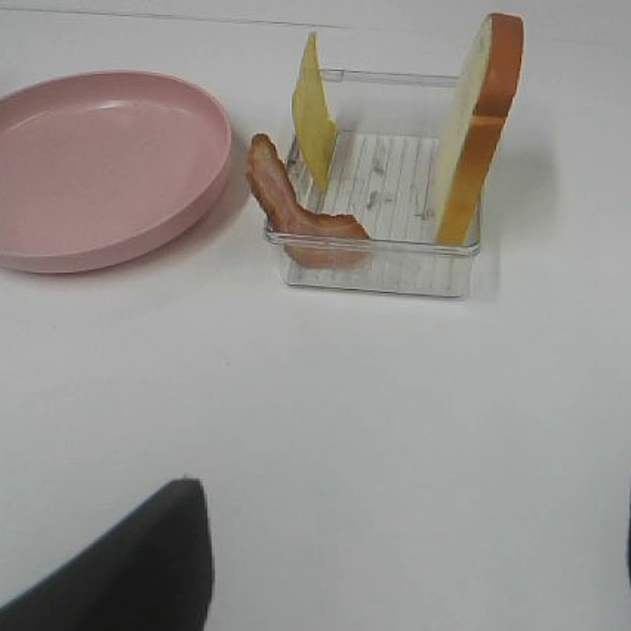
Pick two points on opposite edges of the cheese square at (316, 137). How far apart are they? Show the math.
Physical size ≈ 9.6 cm
Edge pixels: (304, 49), (324, 190)
Size in the image = √((324 − 304)² + (190 − 49)²) = 142 px
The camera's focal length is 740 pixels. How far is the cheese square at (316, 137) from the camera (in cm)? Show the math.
Distance from the camera = focal length × physical size ÷ size in the image = 740 × 9.6 ÷ 142 = 50.0 cm
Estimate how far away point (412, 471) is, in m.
0.395
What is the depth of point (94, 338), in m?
0.453
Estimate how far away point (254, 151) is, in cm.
43.7
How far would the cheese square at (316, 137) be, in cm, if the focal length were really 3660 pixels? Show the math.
Distance from the camera = focal length × physical size ÷ size in the image = 3660 × 9.6 ÷ 142 = 247.4 cm
